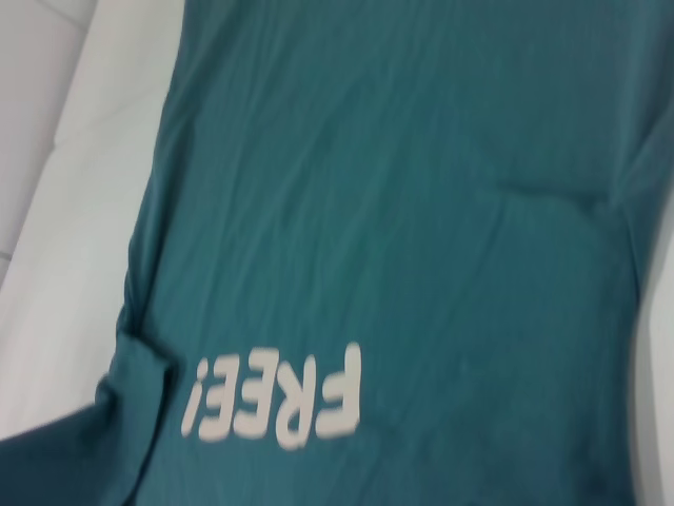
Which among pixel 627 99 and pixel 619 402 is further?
pixel 627 99

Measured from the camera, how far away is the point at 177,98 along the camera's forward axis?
0.653m

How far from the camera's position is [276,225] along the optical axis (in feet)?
1.495

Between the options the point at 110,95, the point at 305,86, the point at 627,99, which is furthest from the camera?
the point at 110,95

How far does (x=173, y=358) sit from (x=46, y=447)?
0.116 metres

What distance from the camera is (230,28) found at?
2.083ft

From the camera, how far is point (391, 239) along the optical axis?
0.361 metres

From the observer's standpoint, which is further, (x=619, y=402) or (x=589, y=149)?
(x=589, y=149)

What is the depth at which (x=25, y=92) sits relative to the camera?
1.000m

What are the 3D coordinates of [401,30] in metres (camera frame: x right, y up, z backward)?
(0.039, 0.150, -0.427)

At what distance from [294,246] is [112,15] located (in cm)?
72.5

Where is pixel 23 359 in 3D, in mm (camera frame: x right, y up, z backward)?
(-371, -122, -748)

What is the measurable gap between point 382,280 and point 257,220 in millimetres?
154

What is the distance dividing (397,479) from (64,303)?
0.533 m

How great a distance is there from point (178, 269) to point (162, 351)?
7.1 cm

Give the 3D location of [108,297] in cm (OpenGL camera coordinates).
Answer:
(-23.0, -4.2, -62.9)

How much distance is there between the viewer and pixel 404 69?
16.15 inches

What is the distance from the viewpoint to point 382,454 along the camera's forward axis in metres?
0.313

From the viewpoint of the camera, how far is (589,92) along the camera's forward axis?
11.89 inches

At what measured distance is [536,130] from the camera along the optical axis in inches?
12.39

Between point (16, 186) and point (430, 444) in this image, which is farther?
point (16, 186)

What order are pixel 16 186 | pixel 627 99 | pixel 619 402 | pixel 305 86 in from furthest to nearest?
1. pixel 16 186
2. pixel 305 86
3. pixel 627 99
4. pixel 619 402

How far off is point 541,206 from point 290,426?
0.613 feet
